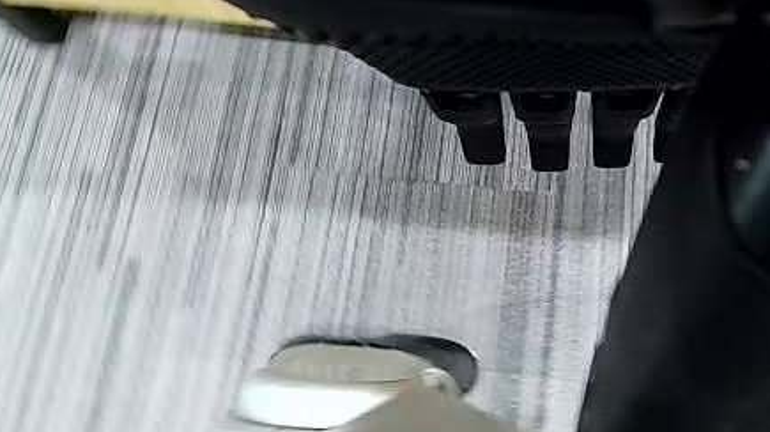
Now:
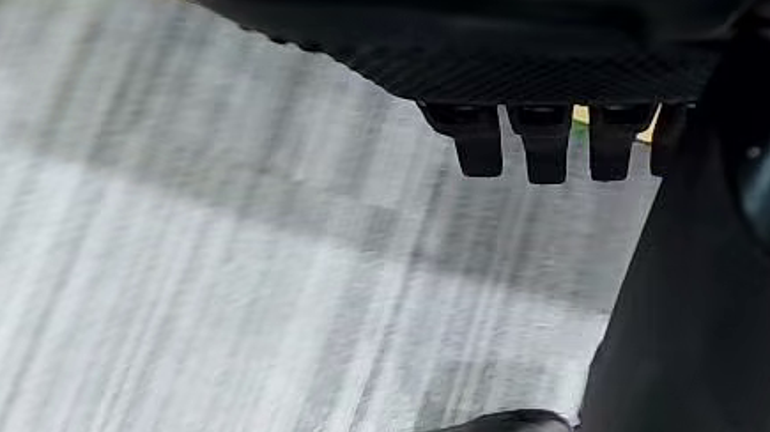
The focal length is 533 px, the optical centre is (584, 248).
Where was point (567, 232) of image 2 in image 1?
hidden
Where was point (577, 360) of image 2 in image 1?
hidden
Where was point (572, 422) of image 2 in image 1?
hidden
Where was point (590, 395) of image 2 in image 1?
on the gripper
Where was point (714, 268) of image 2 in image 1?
on the gripper
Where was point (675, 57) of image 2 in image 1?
on the gripper
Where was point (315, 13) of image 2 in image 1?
on the gripper
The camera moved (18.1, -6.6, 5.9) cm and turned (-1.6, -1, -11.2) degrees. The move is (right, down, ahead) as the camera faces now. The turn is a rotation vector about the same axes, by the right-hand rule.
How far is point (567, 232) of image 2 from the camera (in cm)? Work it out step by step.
Match in image 1: hidden, so can't triangulate
Depth by eye ≈ 61.3 cm
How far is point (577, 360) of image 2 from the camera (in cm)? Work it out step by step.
Match in image 1: hidden, so can't triangulate
Depth by eye ≈ 59.4 cm
